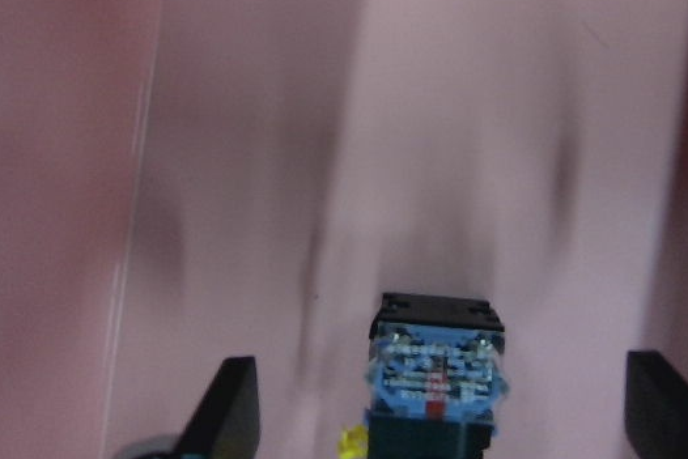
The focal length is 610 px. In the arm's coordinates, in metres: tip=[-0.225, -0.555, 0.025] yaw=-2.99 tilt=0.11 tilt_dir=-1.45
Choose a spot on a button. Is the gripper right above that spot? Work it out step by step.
Button: pixel (436, 375)
Spot straight below the gripper: (437, 368)
Offset right in the picture ~ -0.001 m
Offset up in the picture ~ 0.001 m
Picture right, in the arm's axes = (cos(yaw), sin(yaw)) = (cos(-2.99), sin(-2.99)) = (-0.989, -0.151)
Picture up, in the arm's axes = (-sin(yaw), cos(yaw)) = (0.151, -0.989)
Move = offset right * picture right + offset up * picture up = -0.001 * (-0.989, -0.151) + 0.001 * (0.151, -0.989) = (0.001, -0.001) m
Goal = tip + move = (-0.225, -0.555) + (0.001, -0.001) = (-0.224, -0.556) m
Distance to move = sqrt(0.001**2 + (-0.001)**2) = 0.001 m
Lined up (within 0.02 m)? 0.001 < 0.02, so yes
